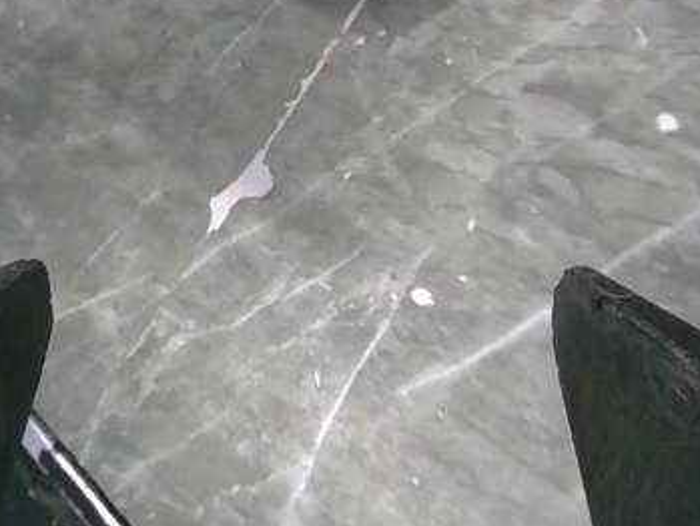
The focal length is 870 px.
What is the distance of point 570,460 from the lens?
26.7cm

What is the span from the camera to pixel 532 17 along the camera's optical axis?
288 mm

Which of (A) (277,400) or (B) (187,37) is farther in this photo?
(B) (187,37)

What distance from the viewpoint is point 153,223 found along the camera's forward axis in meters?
0.342

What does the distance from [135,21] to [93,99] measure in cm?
3.8

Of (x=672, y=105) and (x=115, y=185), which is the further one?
(x=115, y=185)

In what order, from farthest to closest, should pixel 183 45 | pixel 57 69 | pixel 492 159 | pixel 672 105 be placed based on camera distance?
pixel 57 69 → pixel 183 45 → pixel 492 159 → pixel 672 105

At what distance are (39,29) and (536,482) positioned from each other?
28.4 centimetres

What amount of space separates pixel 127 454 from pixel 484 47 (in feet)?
0.652

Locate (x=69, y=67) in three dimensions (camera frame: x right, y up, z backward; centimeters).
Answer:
(-12.4, 8.6, -37.3)

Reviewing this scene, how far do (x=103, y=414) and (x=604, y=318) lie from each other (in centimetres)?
25.9

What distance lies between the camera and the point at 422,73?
0.302 meters

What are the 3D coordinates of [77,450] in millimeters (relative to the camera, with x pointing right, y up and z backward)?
(-106, -72, -343)

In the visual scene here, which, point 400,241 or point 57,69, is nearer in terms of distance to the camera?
point 400,241

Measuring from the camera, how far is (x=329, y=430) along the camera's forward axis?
0.986 feet

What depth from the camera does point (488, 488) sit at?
0.906ft

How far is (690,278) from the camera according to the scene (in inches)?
10.18

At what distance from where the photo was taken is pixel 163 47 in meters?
0.352

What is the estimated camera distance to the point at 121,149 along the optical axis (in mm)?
354

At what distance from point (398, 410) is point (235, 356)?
65 millimetres

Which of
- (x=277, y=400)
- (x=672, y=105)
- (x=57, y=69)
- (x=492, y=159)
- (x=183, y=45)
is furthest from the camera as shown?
(x=57, y=69)

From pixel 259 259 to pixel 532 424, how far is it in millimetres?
112

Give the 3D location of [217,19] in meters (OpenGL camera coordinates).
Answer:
(-0.054, 0.098, -0.342)
